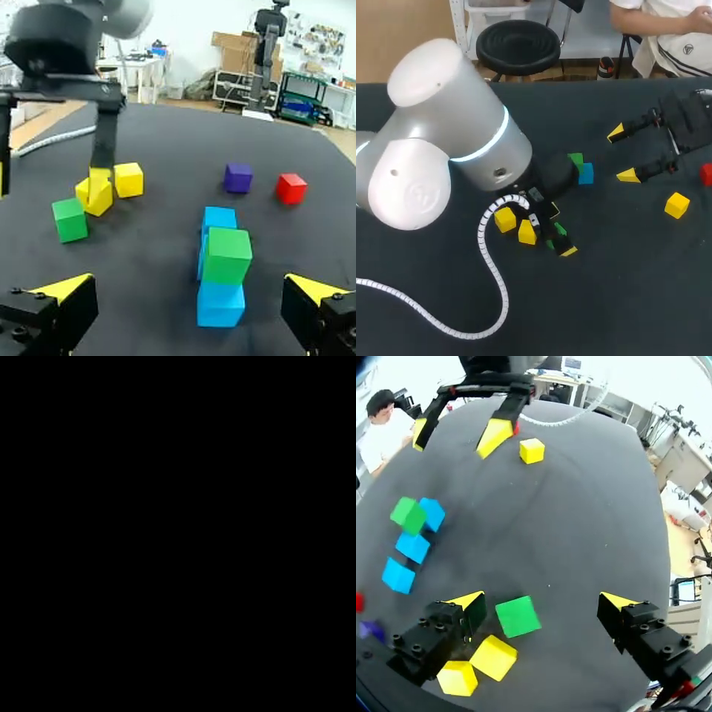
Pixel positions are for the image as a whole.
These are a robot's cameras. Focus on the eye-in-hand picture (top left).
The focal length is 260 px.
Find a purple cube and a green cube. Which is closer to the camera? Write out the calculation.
Purple cube: at (239, 176), depth ≈ 33.8 cm
Green cube: at (227, 253), depth ≈ 16.8 cm
Depths: 16.8 < 33.8
Closer: green cube
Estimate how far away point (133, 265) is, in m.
0.220
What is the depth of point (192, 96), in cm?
398.3
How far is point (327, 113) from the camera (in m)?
3.915
